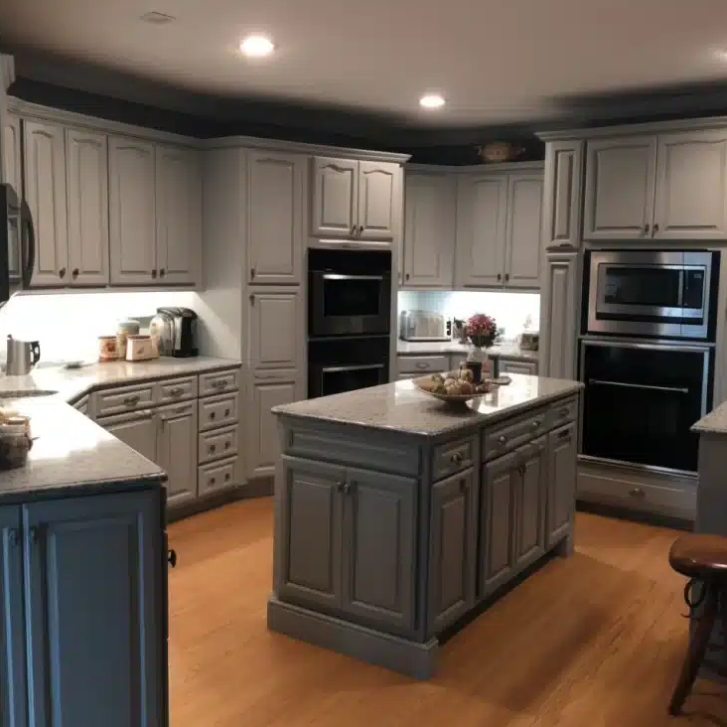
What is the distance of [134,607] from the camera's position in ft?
7.61

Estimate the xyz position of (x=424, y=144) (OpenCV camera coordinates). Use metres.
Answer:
(0.48, -1.74, 6.48)

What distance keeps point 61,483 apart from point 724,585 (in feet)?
7.00

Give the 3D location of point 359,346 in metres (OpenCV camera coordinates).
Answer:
(-0.03, -0.12, 5.79)

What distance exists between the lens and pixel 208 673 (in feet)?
10.2

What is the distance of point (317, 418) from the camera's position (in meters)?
3.17

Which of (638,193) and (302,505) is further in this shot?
(638,193)

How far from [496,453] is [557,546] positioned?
122cm

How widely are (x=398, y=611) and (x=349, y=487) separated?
0.50m

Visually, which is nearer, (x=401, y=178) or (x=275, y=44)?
(x=275, y=44)

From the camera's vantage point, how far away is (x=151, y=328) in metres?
5.17

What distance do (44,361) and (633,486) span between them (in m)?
3.52

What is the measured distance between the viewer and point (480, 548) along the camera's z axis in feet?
11.1

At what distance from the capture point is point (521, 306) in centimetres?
638

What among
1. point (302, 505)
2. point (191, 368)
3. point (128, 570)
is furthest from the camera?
point (191, 368)

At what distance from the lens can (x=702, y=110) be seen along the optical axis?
498 cm

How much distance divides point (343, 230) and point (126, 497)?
3457 millimetres

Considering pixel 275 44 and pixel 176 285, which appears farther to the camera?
pixel 176 285

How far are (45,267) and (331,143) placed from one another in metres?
2.57

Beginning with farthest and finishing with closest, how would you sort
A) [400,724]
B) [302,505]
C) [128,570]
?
[302,505] → [400,724] → [128,570]

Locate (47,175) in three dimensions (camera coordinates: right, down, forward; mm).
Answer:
(-1610, -958, 4151)

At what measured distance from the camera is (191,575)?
4042mm

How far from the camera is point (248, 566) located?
13.7 feet
